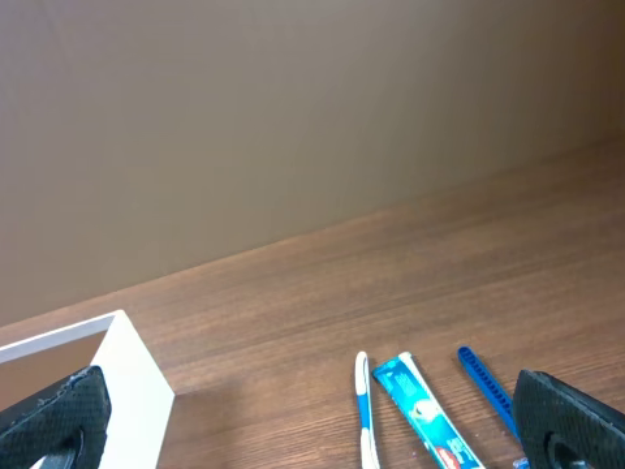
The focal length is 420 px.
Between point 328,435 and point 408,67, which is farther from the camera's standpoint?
point 408,67

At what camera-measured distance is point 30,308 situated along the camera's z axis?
0.652m

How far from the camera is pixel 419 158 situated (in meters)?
0.599

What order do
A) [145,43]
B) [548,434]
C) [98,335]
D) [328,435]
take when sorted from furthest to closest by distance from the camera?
[145,43] > [98,335] > [328,435] > [548,434]

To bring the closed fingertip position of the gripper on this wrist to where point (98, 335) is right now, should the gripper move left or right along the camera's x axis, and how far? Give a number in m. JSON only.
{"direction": "left", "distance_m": 0.181}

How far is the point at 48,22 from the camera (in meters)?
0.495

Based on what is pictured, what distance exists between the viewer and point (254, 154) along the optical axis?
0.578 m

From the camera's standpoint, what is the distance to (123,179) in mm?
580

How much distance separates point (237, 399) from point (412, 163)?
0.398 metres

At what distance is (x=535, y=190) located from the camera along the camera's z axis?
53.4cm

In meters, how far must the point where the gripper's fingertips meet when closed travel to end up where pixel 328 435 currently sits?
0.236

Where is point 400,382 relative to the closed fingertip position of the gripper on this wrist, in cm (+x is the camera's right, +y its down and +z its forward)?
(6.4, 7.5, 21.8)

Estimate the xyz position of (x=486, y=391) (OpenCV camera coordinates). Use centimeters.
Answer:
(12.0, 10.9, 28.9)

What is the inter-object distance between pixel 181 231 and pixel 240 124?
7.04 inches

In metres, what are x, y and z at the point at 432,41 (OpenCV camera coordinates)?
(0.155, -0.248, 0.535)

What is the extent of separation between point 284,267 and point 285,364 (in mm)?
184

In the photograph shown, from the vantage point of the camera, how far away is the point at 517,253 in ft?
1.399

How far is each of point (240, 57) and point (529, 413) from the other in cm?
52.6

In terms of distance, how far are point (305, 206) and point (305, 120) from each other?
12.3 centimetres

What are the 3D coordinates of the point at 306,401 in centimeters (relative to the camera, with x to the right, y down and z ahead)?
(-0.4, 13.4, 33.8)

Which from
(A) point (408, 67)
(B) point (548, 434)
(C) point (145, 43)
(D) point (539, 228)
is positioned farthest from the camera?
(A) point (408, 67)

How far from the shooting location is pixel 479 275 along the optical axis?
1.355 feet

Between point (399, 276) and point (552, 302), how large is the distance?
0.497 ft

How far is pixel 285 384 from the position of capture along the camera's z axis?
0.361 metres

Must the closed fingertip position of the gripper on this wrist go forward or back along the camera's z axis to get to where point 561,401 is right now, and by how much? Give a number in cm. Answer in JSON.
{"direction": "back", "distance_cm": 1.7}

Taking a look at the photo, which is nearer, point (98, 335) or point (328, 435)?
point (328, 435)

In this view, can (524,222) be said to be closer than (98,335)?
No
